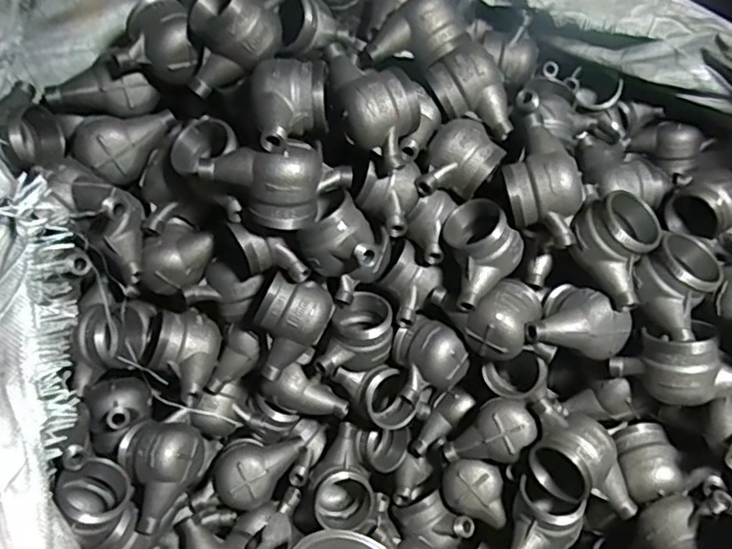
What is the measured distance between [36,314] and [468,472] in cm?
55.7

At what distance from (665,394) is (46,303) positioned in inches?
24.26

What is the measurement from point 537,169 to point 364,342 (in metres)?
0.294

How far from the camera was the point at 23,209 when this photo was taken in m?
0.422

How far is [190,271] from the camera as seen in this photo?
2.391 ft

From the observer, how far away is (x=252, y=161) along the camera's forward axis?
1.968 feet

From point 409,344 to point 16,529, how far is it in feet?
1.501

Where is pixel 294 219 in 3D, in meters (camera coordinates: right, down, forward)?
(-0.079, -0.061, 0.630)

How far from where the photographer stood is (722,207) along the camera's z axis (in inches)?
29.22

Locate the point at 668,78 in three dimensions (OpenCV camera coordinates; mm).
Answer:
(451, -292, 840)

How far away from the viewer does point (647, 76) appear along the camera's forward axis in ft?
2.784

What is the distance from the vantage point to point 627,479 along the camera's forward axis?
67.6 centimetres

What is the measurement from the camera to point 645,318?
2.181ft

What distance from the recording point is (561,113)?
0.719 meters

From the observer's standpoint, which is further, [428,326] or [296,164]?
[428,326]

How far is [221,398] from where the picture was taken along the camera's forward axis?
771 millimetres

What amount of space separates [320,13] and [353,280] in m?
0.332

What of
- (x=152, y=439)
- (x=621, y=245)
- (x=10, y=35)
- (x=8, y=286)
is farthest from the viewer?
(x=152, y=439)

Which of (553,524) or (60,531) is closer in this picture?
(60,531)

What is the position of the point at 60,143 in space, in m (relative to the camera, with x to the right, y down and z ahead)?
(-0.379, -0.162, 0.715)

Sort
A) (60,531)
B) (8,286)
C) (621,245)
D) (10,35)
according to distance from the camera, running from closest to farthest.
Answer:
1. (8,286)
2. (60,531)
3. (10,35)
4. (621,245)

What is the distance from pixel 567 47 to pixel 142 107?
62.4 cm

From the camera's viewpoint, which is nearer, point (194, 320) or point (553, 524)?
point (553, 524)
